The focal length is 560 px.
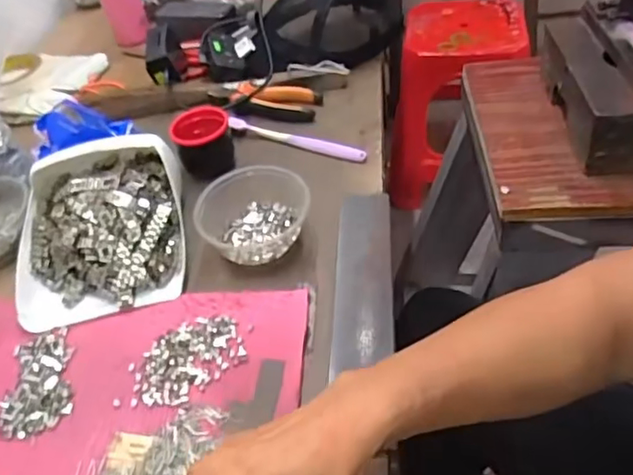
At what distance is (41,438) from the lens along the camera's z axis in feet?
1.438

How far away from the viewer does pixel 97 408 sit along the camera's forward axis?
450mm

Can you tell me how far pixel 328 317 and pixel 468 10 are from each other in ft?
3.703

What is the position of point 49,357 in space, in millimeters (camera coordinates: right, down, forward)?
(-221, 95, 480)

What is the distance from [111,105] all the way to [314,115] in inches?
11.16

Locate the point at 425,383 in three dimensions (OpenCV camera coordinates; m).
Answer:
(0.064, 0.084, 0.359)

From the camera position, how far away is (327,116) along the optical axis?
679 millimetres

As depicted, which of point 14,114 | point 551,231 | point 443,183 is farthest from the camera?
point 443,183

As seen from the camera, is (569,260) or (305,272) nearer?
(305,272)

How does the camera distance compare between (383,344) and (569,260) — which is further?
(569,260)

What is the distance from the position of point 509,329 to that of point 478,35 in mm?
1049

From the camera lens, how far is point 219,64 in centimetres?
72.7

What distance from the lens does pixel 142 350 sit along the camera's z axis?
48.6 cm

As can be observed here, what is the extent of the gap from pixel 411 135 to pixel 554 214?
818 millimetres

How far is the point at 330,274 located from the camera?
0.522 metres

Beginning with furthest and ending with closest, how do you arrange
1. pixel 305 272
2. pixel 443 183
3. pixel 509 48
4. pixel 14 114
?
pixel 509 48, pixel 443 183, pixel 14 114, pixel 305 272

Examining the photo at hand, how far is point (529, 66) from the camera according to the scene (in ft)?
2.497

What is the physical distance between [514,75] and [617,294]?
1.534ft

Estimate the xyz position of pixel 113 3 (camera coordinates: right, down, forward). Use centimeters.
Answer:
(-32.9, -37.8, 84.9)

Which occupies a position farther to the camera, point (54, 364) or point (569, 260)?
point (569, 260)

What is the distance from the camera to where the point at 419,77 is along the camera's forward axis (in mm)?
1292

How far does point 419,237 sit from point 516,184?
405 mm

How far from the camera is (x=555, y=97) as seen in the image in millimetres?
698
